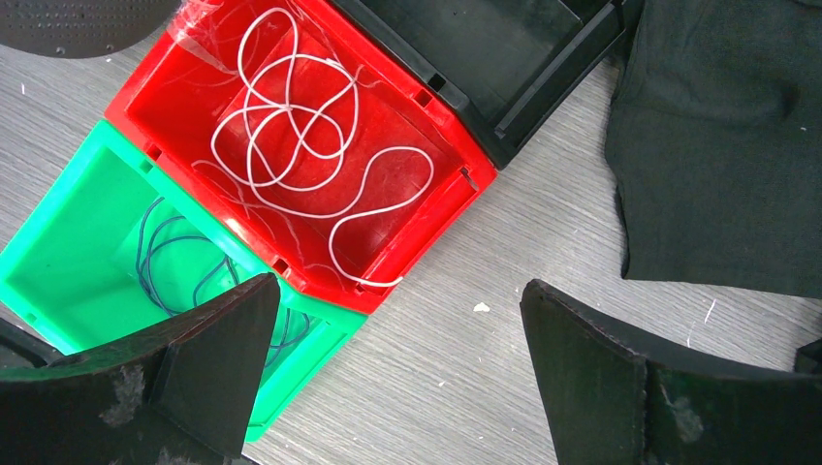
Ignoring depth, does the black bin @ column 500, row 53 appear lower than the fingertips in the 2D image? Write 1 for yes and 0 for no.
0.
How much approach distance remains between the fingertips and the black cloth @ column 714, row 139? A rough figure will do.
Something like 5 in.
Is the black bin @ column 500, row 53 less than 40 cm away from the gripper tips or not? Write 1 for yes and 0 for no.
1
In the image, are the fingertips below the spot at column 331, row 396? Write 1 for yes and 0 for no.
0.
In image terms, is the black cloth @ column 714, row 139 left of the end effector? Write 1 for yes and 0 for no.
0
